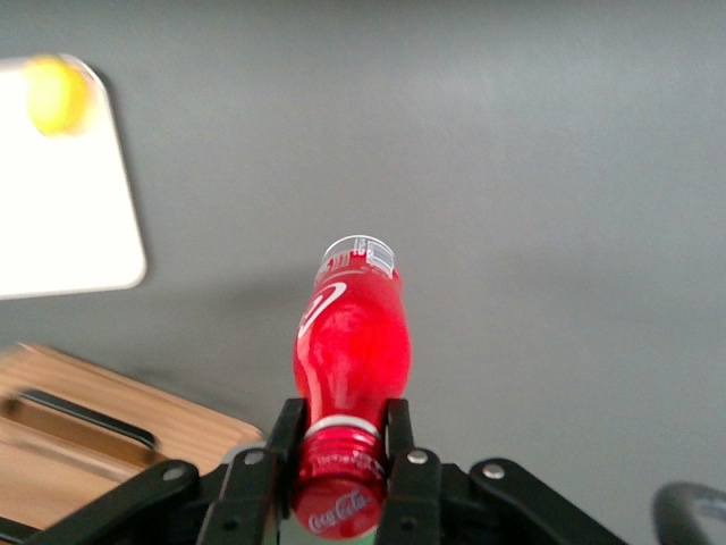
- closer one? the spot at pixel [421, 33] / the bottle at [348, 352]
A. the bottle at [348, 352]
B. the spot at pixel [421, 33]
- A. the bottle at [348, 352]
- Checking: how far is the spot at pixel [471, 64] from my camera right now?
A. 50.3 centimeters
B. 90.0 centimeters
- A. 50.3 centimeters
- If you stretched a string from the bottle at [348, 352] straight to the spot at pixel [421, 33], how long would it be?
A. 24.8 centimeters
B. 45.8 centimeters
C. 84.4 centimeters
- B. 45.8 centimeters
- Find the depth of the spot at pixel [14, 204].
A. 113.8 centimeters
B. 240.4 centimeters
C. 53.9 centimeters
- C. 53.9 centimeters
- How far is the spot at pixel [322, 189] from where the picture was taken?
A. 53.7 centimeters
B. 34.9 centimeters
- A. 53.7 centimeters
